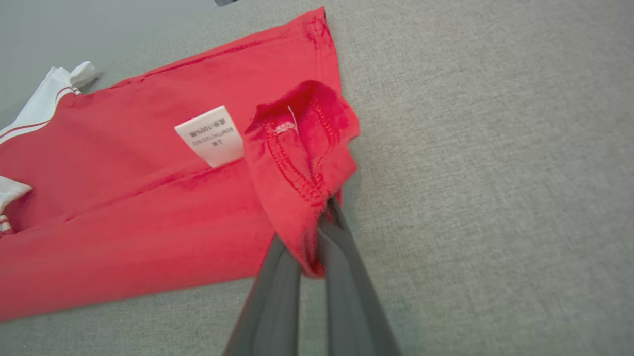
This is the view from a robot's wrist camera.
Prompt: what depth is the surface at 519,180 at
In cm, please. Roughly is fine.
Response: From the viewpoint of this photo, the surface at 519,180 is 13 cm away.

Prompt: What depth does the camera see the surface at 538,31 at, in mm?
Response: The surface at 538,31 has a depth from the camera of 162 mm.

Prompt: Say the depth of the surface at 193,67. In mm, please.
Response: From the lens, the surface at 193,67 is about 226 mm away.

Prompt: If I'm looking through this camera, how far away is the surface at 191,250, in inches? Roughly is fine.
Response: The camera sees the surface at 191,250 at a depth of 6 in.

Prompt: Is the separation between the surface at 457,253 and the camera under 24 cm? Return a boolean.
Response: True

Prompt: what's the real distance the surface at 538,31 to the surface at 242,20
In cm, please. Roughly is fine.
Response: The distance of the surface at 538,31 from the surface at 242,20 is about 26 cm.

